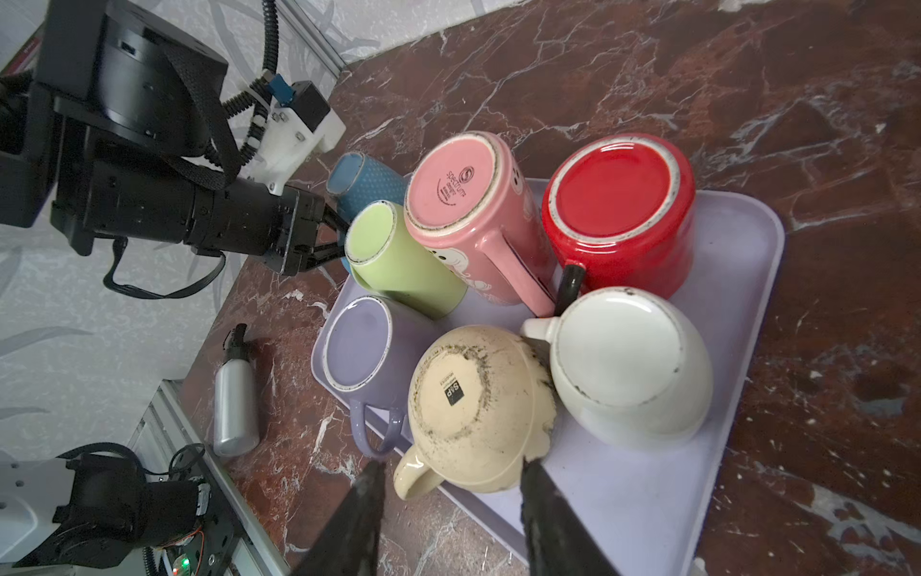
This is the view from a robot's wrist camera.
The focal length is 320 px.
Of the blue mug at pixel column 363, row 179 and the green mug at pixel column 398, row 259, the one with less distance to the fingertips is the green mug.
For the TCP to aim directly at the lilac tray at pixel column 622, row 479, the required in-plane correction is 4.5 in to the right and 4.2 in down.
The gap from the gripper tips to the silver bottle is around 16.9 in.
